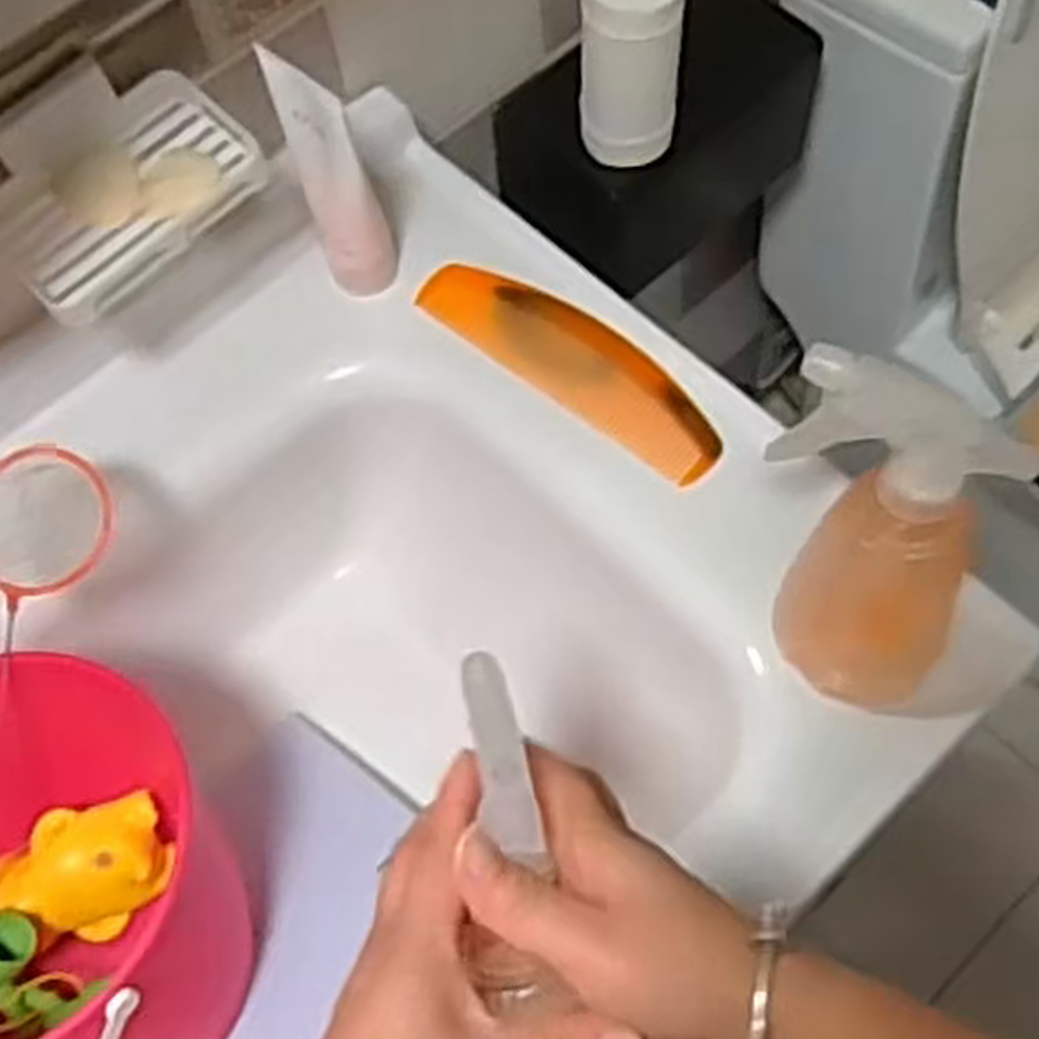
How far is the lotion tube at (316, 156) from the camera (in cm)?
68.9
